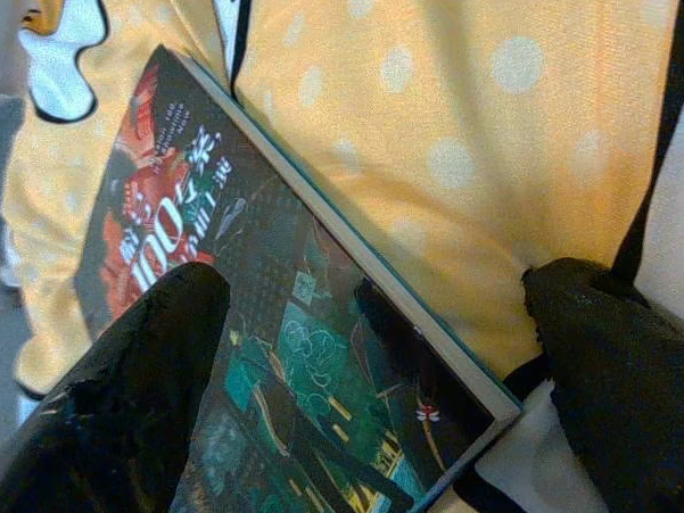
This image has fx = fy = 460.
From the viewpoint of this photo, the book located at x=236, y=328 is 0.15 metres away.
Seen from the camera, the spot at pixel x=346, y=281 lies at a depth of 0.12 metres.
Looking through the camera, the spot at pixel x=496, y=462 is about 0.10 metres away.
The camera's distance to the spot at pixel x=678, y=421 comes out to 0.06 metres.
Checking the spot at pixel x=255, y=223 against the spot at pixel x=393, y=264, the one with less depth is the spot at pixel x=393, y=264.
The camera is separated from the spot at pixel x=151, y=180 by 0.20 metres.
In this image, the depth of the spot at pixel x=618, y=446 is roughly 0.07 metres.
